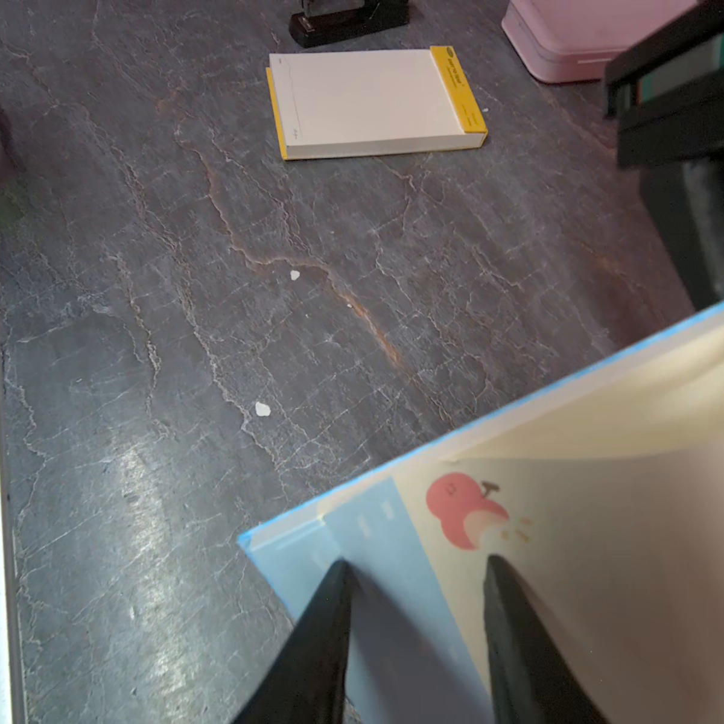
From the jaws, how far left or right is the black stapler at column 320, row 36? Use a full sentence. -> Compared with the fingertips, the black stapler at column 320, row 36 sits off to the side by 3.1 in left.
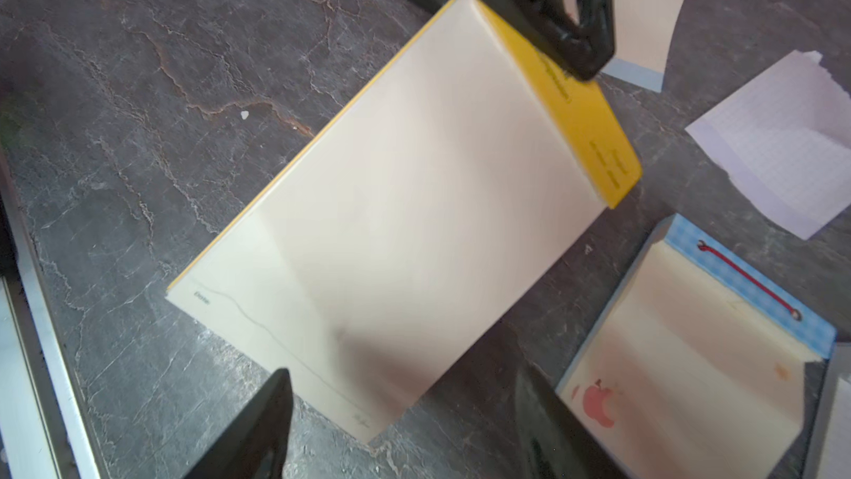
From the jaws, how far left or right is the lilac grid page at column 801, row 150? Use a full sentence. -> Compared with the fingertips, the lilac grid page at column 801, row 150 sits off to the side by 10.4 in right.
